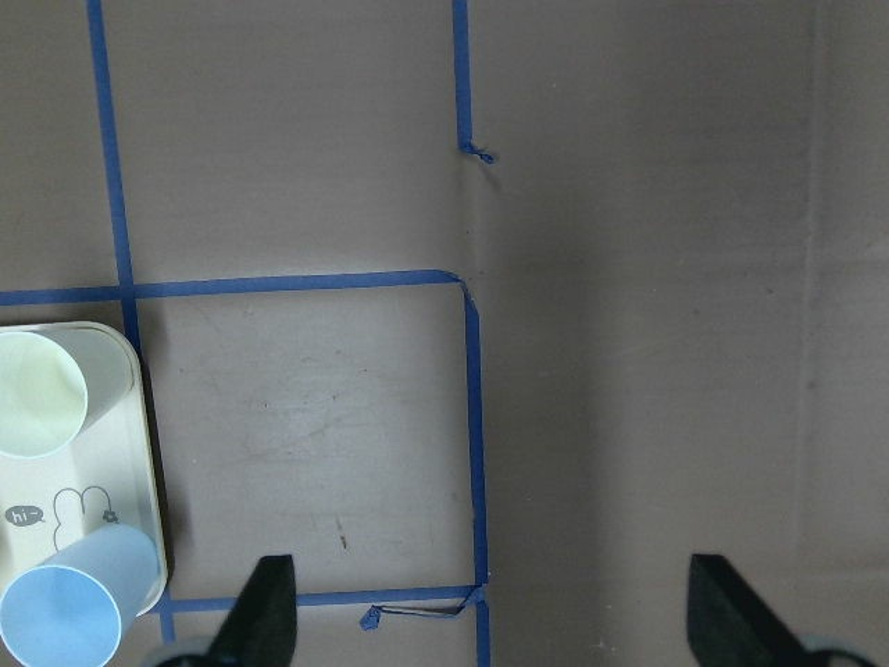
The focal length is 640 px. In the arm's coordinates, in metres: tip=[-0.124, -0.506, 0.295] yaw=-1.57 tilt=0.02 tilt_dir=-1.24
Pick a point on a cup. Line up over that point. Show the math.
Cup: at (70, 610)
Spot straight below the gripper: (459, 372)
Offset right in the image ≈ -0.274 m
Offset up in the image ≈ -0.155 m
Image right, in the arm's axes = (cos(yaw), sin(yaw)) = (cos(-1.57), sin(-1.57)) = (0.001, -1.000)
Image up, in the arm's axes = (-sin(yaw), cos(yaw)) = (1.000, 0.001)
Move = offset right * image right + offset up * image up = -0.274 * (0.001, -1.000) + (-0.155) * (1.000, 0.001) = (-0.155, 0.274) m
New position = tip + move = (-0.124, -0.506) + (-0.155, 0.274) = (-0.279, -0.232) m
Distance to move = sqrt((-0.155)^2 + 0.274^2) = 0.315 m
Already lined up (within 0.02 m)? 0.315 >= 0.02, so no
